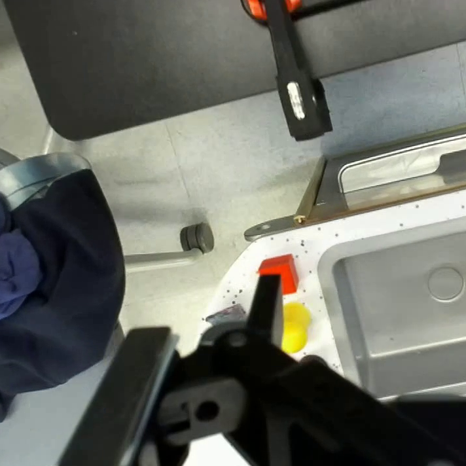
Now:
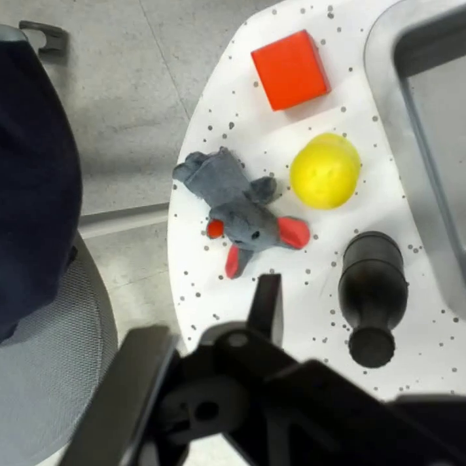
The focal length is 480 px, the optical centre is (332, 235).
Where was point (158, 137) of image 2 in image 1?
[156, 193]
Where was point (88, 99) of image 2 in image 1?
[100, 156]
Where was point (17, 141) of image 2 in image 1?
[92, 259]
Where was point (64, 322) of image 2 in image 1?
[98, 368]
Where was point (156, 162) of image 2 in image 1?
[153, 213]
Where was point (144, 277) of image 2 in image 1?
[131, 304]
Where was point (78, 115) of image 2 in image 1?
hidden
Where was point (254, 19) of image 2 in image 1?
[260, 240]
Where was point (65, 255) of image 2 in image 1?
[112, 329]
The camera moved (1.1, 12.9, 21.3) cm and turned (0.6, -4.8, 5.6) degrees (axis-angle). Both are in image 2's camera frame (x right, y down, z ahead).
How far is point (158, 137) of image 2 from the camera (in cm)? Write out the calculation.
Same point in image 1: (156, 193)
Lens distortion: small
Without the rotation = (156, 193) rotated by (-0.6, 4.8, -5.6) degrees = (198, 214)
Disparity in y = 214 - 137 = 77 px
Pixels from centre = 214 - 235 = -21 px
Depth = (focal length * move down - pixels from centre * move ahead) / disparity = (480 * 12.9 - (-21) * 21.3) / 77 = (6192 - (-447.3)) / 77 = 6639.3 / 77 = 86.2 cm
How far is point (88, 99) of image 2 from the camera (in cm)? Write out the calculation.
Same point in image 1: (100, 156)
Lens distortion: small
Without the rotation = (100, 156) rotated by (-0.6, 4.8, -5.6) degrees = (142, 184)
Disparity in y = 184 - 99 = 85 px
Pixels from centre = 184 - 235 = -51 px
Depth = (focal length * move down - pixels from centre * move ahead) / disparity = (480 * 12.9 - (-51) * 21.3) / 85 = (6192 - (-1086.3)) / 85 = 7278.3 / 85 = 85.6 cm
